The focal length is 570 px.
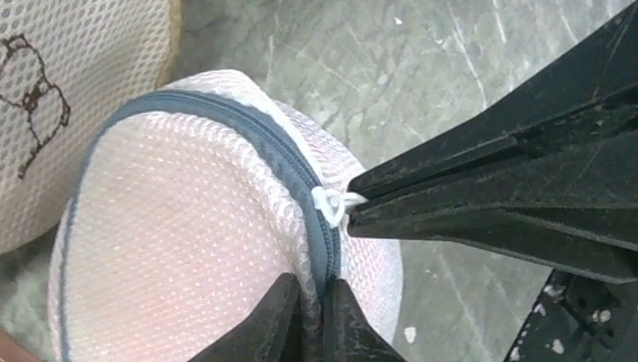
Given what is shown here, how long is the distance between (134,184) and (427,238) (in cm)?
9.1

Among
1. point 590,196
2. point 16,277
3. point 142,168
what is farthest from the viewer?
point 16,277

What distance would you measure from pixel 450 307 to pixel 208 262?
253 millimetres

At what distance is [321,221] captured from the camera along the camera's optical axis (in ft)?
0.443

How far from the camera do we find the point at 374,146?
1.239 feet

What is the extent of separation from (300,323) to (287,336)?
0.99 inches

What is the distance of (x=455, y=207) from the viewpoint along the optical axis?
123 mm

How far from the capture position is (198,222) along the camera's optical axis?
160mm

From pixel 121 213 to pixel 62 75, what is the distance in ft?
0.268

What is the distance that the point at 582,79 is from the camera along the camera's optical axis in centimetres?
11.1

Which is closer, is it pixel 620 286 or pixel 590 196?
pixel 590 196

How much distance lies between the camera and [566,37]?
1.584 feet

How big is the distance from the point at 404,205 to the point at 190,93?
7.0 cm

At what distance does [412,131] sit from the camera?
393mm

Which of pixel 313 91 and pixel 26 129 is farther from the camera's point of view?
pixel 313 91

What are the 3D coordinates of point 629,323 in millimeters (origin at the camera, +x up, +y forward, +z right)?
(-113, 433, 248)

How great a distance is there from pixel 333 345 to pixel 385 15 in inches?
13.59

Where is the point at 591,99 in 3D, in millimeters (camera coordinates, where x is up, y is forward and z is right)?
(16, 108, 53)

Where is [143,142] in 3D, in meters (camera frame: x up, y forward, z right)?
(0.011, 0.169, -0.051)

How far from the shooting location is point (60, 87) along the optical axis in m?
0.234

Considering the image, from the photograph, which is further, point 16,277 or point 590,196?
point 16,277

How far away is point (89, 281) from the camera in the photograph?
200 millimetres

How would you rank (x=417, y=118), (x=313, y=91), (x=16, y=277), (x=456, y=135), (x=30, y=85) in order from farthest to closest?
(x=417, y=118) > (x=313, y=91) > (x=16, y=277) > (x=30, y=85) > (x=456, y=135)
